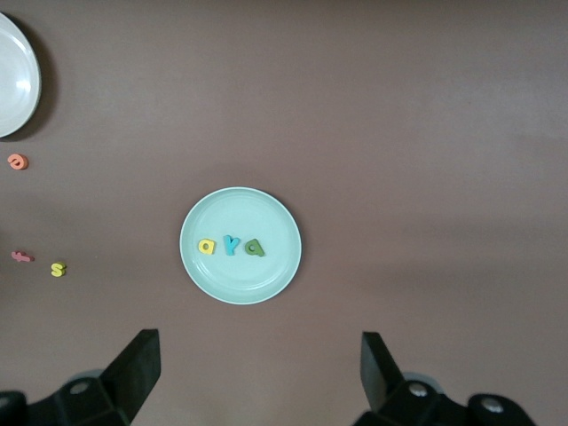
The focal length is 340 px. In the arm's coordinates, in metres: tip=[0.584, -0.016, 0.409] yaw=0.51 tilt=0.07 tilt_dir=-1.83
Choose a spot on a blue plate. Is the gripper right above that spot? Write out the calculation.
Blue plate: pixel (240, 239)
Spot straight below the gripper: (290, 208)
Gap right in the image ≈ -0.083 m
Gap up in the image ≈ -0.051 m
Image right, in the arm's axes = (cos(yaw), sin(yaw)) = (cos(0.51), sin(0.51)) = (0.873, 0.488)
Image up, in the arm's axes = (-sin(yaw), cos(yaw)) = (-0.488, 0.873)
Move = gap right × image right + gap up × image up = -0.083 × (0.873, 0.488) + (-0.051) × (-0.488, 0.873) = (-0.048, -0.085) m
Target = tip + move = (0.584, -0.016) + (-0.048, -0.085) = (0.536, -0.101) m
Distance to move = √((-0.048)² + (-0.085)²) = 0.098 m
Lined up (within 0.02 m)? 0.098 ≥ 0.02, so no
